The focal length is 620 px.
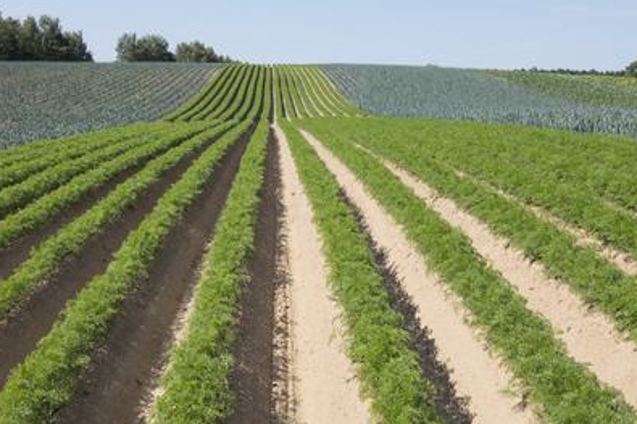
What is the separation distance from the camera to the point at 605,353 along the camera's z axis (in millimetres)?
11719

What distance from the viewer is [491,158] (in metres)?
27.2

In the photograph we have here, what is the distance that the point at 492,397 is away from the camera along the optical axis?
11.0 m

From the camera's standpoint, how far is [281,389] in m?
11.9

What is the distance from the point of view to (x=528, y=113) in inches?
1869

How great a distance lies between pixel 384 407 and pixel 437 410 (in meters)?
1.29

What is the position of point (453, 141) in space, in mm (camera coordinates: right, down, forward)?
(7028, -3711, 33668)

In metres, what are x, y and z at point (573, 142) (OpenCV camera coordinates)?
(11.40, -3.11, 29.50)

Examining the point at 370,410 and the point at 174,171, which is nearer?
the point at 370,410

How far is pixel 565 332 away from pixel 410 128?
31.8 m

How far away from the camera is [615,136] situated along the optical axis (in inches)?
1321

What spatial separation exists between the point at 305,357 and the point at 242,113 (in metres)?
60.3

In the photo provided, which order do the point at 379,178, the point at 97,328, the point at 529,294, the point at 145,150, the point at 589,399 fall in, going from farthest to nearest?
the point at 145,150 → the point at 379,178 → the point at 529,294 → the point at 97,328 → the point at 589,399

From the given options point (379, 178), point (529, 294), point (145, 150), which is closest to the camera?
point (529, 294)

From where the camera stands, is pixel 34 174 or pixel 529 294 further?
pixel 34 174

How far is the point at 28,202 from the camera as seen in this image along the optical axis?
901 inches

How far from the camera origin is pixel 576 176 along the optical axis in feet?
74.2

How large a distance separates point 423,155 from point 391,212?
393 inches

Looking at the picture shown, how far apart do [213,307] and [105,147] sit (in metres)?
26.5

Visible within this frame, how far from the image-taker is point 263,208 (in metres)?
24.7

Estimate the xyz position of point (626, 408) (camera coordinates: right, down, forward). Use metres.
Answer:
(4.62, 2.99, 9.83)

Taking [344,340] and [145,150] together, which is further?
[145,150]

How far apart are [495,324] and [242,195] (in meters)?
14.0
